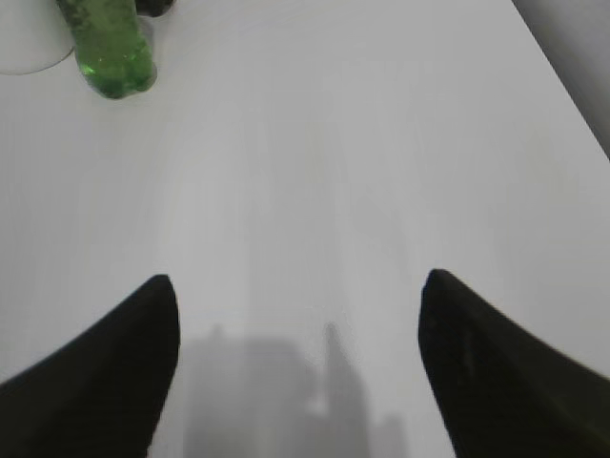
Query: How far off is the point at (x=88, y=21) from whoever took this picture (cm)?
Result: It's about 34.2 centimeters away.
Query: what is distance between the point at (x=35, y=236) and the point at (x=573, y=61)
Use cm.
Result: Looks like 51.8 centimeters.
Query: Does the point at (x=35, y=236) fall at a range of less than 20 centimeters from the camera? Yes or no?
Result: No
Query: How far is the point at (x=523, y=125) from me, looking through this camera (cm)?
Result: That's 40.2 centimeters.
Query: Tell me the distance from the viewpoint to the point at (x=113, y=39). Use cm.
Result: About 36.0 centimeters from the camera.
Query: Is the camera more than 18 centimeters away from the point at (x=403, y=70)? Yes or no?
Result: Yes
